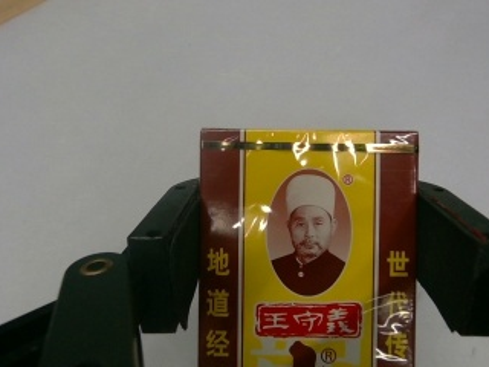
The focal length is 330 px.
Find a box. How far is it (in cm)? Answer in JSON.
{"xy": [306, 289], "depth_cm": 8.1}
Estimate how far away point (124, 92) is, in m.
0.201
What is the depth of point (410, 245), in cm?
8.2
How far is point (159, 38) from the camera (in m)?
0.221
